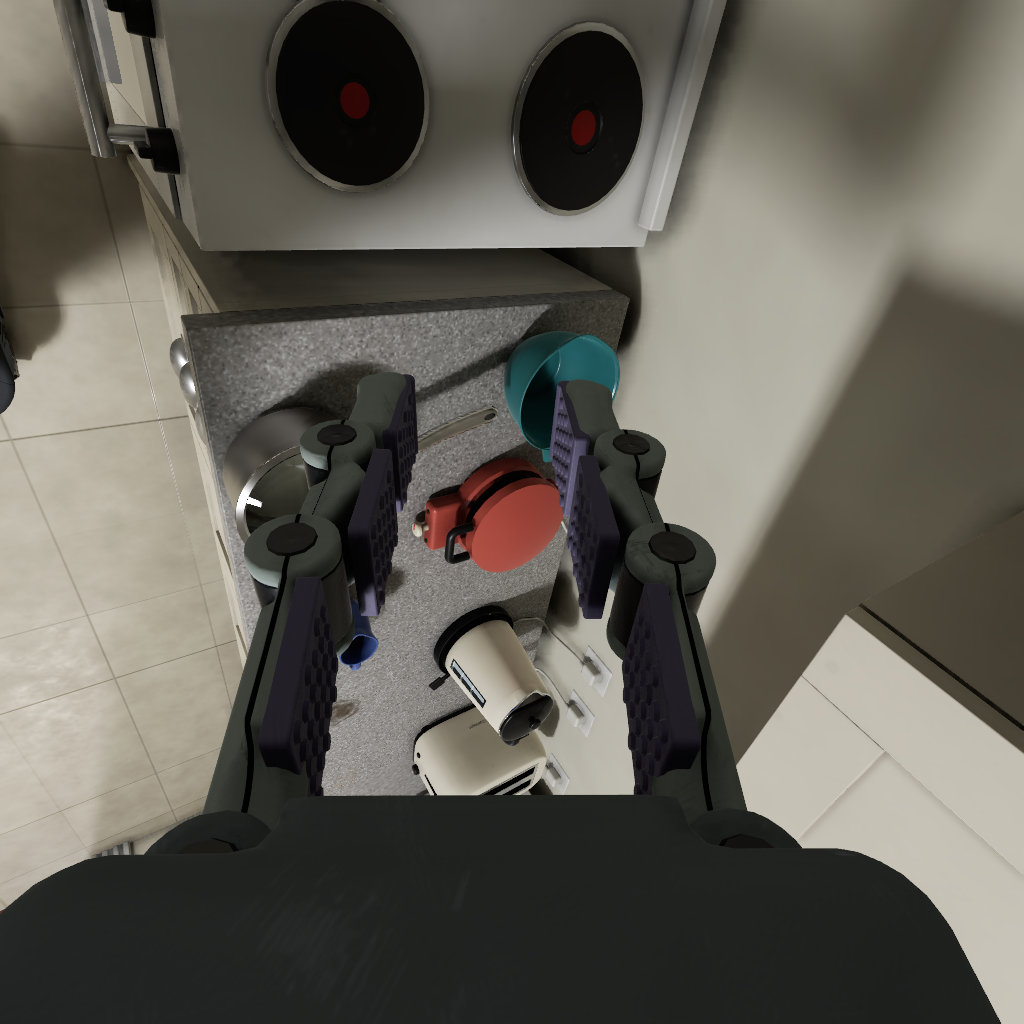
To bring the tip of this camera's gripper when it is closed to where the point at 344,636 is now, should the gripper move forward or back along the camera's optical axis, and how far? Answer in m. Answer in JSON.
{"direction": "back", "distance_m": 0.034}

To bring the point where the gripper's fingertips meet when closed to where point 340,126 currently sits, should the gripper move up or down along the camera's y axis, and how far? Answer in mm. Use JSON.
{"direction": "up", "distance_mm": 356}

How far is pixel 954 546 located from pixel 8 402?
5.062 ft

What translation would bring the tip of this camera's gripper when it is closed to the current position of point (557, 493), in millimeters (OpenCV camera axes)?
(81, -17, 822)

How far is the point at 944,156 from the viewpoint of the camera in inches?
22.46

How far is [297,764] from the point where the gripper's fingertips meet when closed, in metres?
0.083

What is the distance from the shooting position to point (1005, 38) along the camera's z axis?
51.6cm

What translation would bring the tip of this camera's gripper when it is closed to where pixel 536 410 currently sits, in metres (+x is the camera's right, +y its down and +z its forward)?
(0.044, -0.143, 0.768)

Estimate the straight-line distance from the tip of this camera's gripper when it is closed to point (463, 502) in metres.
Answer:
0.797

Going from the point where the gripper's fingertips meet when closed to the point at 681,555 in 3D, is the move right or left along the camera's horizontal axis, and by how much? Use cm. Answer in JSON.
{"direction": "right", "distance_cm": 3.4}

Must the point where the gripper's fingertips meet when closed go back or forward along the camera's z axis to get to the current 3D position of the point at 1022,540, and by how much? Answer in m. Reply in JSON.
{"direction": "forward", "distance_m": 0.378}

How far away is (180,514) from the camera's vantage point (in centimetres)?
171.7

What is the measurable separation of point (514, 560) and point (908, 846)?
0.657m

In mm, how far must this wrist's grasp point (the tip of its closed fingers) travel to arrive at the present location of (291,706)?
79

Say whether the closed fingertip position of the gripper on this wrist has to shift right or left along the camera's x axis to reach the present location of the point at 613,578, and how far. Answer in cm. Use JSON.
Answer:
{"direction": "right", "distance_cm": 2.7}

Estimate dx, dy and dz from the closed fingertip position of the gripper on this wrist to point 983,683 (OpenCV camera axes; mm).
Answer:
(306, 123, 235)

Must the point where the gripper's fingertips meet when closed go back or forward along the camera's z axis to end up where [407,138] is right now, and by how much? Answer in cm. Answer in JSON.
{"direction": "forward", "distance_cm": 46.3}

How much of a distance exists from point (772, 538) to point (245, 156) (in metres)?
0.772

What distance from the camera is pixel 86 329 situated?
1.330 m

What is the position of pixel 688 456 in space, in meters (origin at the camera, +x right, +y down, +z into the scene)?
(0.278, -0.087, 0.928)
